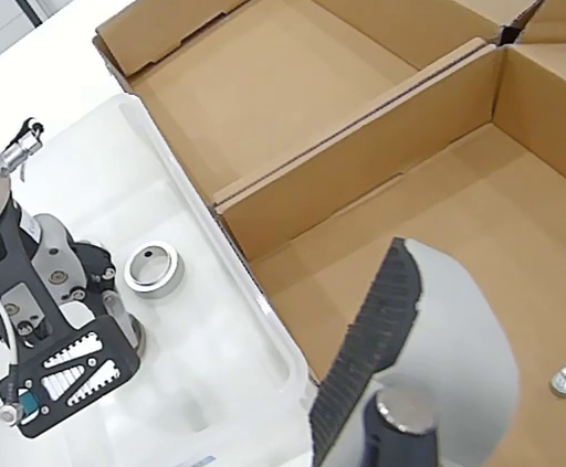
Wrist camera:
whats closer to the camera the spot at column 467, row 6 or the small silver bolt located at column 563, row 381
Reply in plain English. The small silver bolt located at column 563, row 381 is closest.
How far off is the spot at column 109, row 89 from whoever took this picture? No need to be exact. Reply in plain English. Depth: 60 centimetres.
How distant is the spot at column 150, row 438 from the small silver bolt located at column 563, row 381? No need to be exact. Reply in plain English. Just about 25 centimetres.
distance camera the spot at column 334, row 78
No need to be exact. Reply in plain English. It's about 50 centimetres away.
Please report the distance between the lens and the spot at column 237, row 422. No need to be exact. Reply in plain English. Approximately 27 centimetres.
